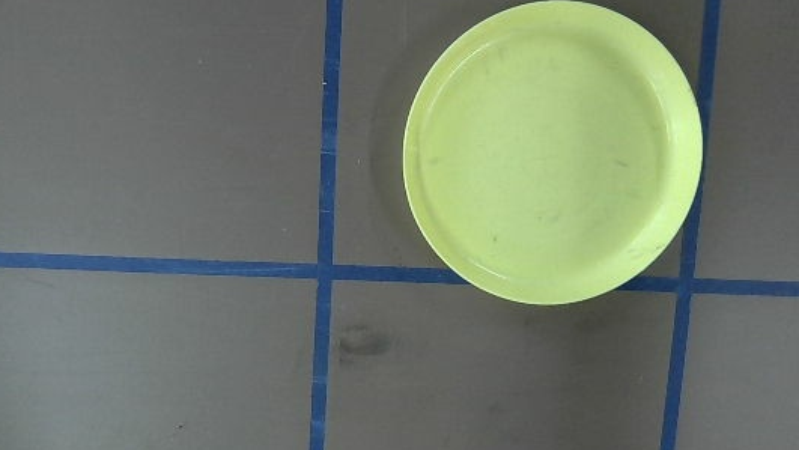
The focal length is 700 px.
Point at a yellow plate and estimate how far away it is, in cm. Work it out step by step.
Pixel: (552, 134)
Edges: (552, 2), (552, 303)
Apparent size = 303 - 2 = 301 px
True size ≈ 18.5 cm
Distance = focal length × true size / apparent size = 700 × 18.5 / 301 = 43.0 cm
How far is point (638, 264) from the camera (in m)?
0.440
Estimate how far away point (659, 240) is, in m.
0.438
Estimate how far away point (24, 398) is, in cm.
47.0
